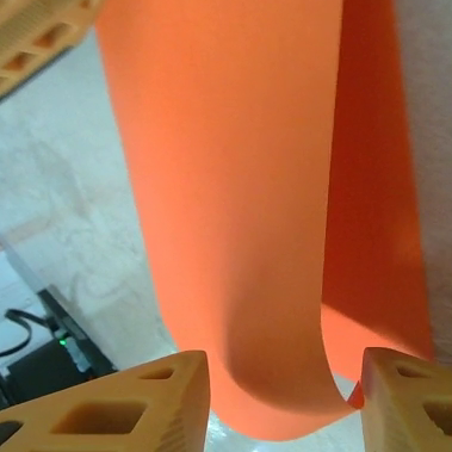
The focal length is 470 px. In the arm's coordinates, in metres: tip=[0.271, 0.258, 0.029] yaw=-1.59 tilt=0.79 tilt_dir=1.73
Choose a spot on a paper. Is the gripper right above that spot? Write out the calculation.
Paper: at (228, 132)
Spot straight below the gripper: (324, 338)
Gap right in the image ≈ -0.031 m
Gap up in the image ≈ 0.037 m
Image right, in the arm's axes = (cos(yaw), sin(yaw)) = (cos(-1.59), sin(-1.59)) = (-0.019, -1.000)
Image up, in the arm's axes = (-sin(yaw), cos(yaw)) = (1.000, -0.019)
Move = gap right × image right + gap up × image up = -0.031 × (-0.019, -1.000) + 0.037 × (1.000, -0.019) = (0.038, 0.030) m
New position = tip + move = (0.271, 0.258) + (0.038, 0.030) = (0.309, 0.288) m
Length of the move = √(0.038² + 0.030²) = 0.048 m
Lined up (within 0.02 m)? 0.048 ≥ 0.02, so no
